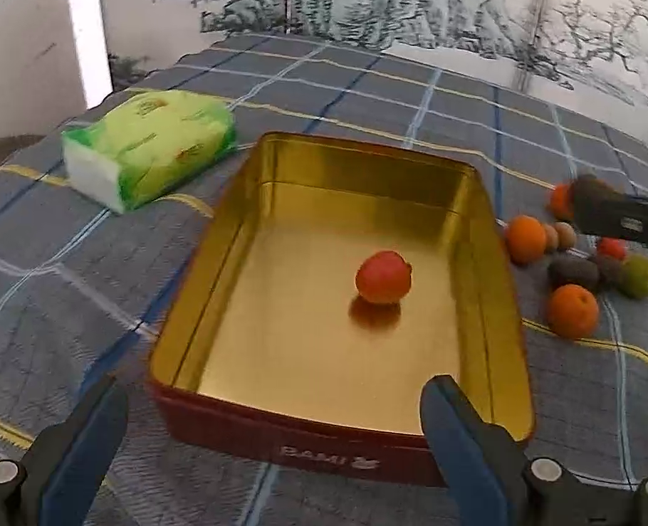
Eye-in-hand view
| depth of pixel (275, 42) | 0.725 m. |
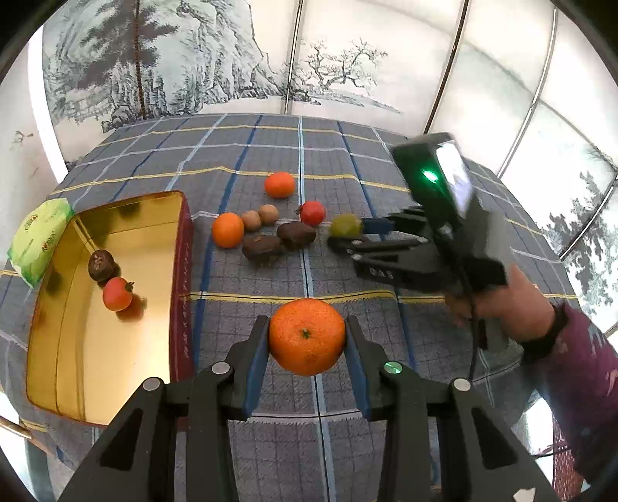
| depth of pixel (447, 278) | 0.145 m. |
